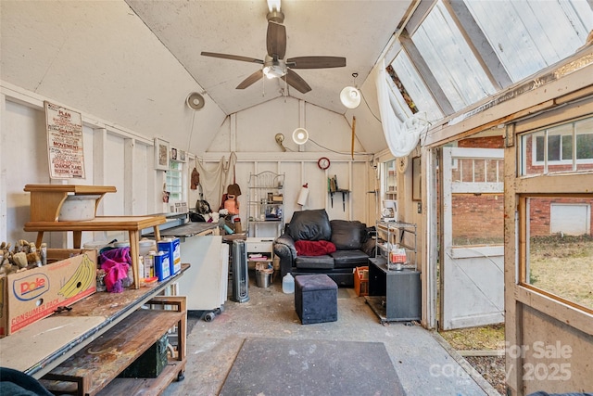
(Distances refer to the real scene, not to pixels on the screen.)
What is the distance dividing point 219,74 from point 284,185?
2.32 m

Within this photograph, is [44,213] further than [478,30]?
No

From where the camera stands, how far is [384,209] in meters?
3.84

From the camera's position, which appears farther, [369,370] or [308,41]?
[308,41]

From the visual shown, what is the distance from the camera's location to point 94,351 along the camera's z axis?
140 cm

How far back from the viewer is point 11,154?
170cm

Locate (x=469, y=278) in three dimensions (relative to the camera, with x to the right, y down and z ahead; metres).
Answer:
(1.85, 0.86, 2.90)

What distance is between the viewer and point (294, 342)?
2549 mm

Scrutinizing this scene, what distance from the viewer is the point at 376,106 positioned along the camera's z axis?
3475 mm

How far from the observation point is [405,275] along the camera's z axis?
2914mm

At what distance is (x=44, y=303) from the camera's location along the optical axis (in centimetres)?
115

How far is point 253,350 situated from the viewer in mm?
2418

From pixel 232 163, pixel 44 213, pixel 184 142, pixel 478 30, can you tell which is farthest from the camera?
pixel 232 163

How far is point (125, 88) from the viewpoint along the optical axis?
2.45 meters

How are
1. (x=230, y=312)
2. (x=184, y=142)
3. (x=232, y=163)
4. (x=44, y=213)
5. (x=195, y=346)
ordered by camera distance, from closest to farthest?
(x=44, y=213), (x=195, y=346), (x=230, y=312), (x=184, y=142), (x=232, y=163)

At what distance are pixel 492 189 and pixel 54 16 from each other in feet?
13.0

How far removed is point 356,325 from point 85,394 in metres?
2.41

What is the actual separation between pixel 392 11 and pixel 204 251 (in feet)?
9.48

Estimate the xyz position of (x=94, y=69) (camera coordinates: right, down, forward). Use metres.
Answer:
(-1.55, -0.99, 2.08)

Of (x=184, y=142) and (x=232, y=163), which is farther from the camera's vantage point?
(x=232, y=163)

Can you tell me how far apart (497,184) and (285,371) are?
286 cm

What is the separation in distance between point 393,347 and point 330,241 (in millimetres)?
2247

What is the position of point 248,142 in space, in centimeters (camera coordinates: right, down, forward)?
(-91, -106, 516)
